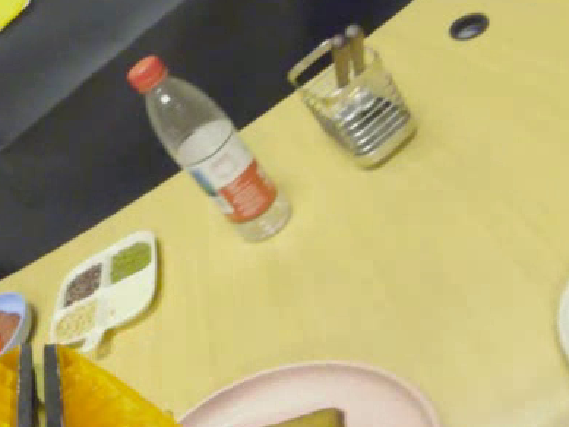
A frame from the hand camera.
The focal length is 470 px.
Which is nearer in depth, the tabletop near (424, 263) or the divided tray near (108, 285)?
The tabletop
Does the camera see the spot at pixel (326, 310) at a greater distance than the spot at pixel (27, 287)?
No
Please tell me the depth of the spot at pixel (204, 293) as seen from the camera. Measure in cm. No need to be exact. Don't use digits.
Forty-nine centimetres
